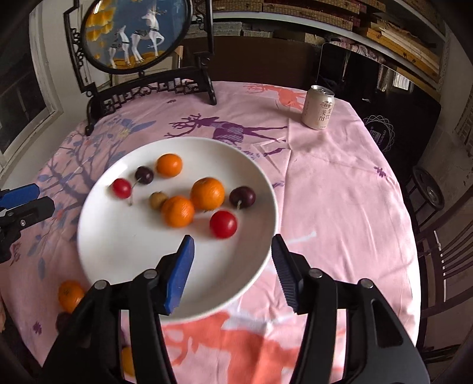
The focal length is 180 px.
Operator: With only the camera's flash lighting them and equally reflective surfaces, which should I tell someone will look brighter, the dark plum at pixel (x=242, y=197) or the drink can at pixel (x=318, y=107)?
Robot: the dark plum
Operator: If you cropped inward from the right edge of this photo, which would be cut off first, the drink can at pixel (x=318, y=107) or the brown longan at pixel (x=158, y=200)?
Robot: the drink can
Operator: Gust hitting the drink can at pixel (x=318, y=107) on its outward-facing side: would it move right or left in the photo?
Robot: left
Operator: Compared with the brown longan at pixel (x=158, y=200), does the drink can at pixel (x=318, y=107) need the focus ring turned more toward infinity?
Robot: yes
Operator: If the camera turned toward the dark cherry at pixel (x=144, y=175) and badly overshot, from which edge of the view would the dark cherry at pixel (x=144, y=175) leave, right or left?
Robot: right
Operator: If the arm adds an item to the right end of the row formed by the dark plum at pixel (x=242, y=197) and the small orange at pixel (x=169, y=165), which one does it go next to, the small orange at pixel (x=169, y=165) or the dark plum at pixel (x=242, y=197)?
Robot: the dark plum
